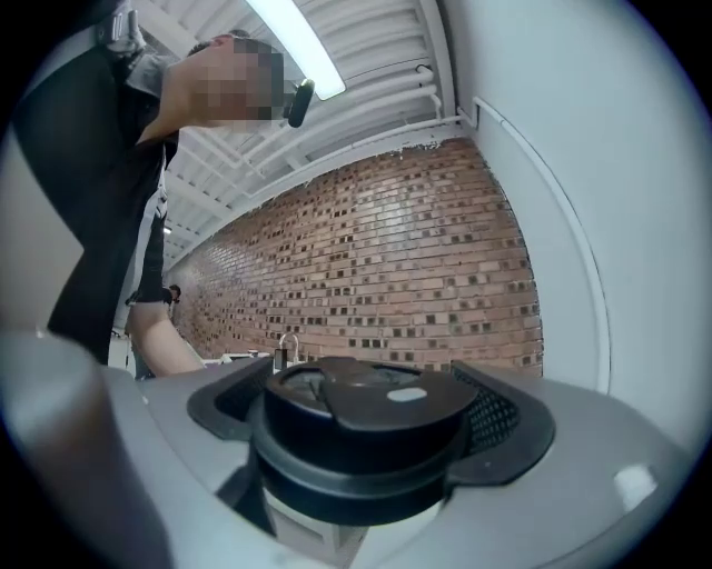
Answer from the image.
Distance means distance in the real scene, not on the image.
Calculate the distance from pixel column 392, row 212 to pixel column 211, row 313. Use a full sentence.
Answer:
The Euclidean distance from pixel column 392, row 212 to pixel column 211, row 313 measures 7.5 feet.
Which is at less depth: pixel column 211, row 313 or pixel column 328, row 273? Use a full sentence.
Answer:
Pixel column 211, row 313 and pixel column 328, row 273 differ in depth, and the closer of them is pixel column 328, row 273.
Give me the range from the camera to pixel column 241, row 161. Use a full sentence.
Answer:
From where the picture was taken, pixel column 241, row 161 is about 4.4 feet away.
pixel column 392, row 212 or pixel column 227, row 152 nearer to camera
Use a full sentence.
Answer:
From the camera's viewpoint, the closer of pixel column 392, row 212 and pixel column 227, row 152 is pixel column 392, row 212.
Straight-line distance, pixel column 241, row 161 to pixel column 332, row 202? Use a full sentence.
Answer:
The segment joining pixel column 241, row 161 and pixel column 332, row 202 has a length of 3.9 feet.
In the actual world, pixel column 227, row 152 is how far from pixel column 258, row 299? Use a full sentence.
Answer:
A straight line from pixel column 227, row 152 to pixel column 258, row 299 would be 5.5 feet long.
